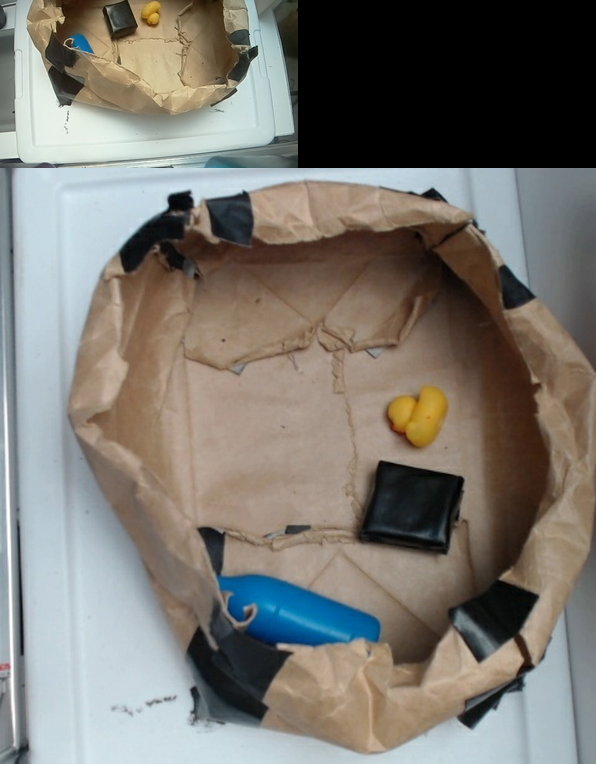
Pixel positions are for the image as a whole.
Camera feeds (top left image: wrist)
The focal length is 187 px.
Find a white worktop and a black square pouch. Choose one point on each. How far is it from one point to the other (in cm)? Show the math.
White worktop: at (124, 134), depth ~ 28.3 cm
Black square pouch: at (120, 19), depth ~ 27.9 cm
Offset across the image ~ 17.5 cm
Depth offset = 28.3 - 27.9 = 0.4 cm
Distance = sqrt(offset across the image**2 + depth offset**2) = sqrt(17.5**2 + 0.4**2) = 17.5 cm
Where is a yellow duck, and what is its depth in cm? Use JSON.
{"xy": [150, 12], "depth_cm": 28.5}
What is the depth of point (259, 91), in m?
0.29
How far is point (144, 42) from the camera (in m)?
0.30
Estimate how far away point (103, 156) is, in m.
0.28
